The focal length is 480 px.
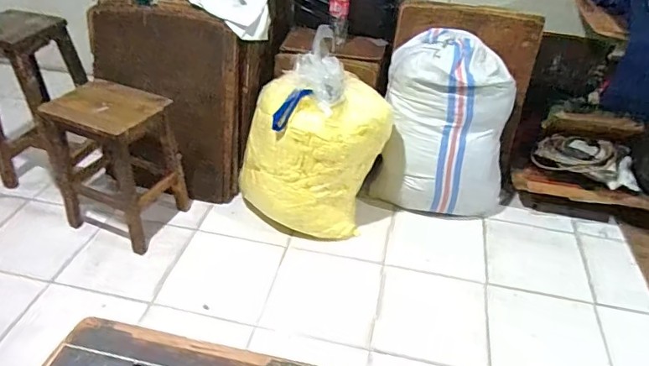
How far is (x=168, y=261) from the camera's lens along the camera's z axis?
6.215 ft

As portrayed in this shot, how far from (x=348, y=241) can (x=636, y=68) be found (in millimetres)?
1412

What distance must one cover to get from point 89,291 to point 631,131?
7.582ft

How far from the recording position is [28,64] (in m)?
1.944

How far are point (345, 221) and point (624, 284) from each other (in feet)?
3.675

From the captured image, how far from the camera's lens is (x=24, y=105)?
208.8 cm

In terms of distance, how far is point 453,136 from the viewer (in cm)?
194.3

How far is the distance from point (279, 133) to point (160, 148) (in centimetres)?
46.2

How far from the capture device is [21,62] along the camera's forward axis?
1.900 meters

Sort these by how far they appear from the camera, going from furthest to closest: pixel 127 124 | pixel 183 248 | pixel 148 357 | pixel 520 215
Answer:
1. pixel 520 215
2. pixel 183 248
3. pixel 127 124
4. pixel 148 357

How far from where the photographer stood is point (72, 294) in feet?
5.720

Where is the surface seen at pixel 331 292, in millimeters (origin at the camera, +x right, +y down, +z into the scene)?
(27, 413, 1818)

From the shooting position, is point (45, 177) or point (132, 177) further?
point (45, 177)

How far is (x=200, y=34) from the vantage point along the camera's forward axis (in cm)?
196.0

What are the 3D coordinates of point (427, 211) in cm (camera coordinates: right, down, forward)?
(45.7, 12.9, 214.6)

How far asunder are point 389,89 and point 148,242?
1192mm

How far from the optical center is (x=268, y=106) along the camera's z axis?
6.043 feet

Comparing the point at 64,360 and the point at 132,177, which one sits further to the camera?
the point at 132,177

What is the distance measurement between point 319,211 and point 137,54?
1.039 meters

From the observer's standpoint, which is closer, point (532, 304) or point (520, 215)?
point (532, 304)

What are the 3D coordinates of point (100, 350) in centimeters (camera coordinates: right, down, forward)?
(-27.9, 20.8, 60.0)

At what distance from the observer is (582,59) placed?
94.72 inches

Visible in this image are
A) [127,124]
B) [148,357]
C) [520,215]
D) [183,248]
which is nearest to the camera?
[148,357]
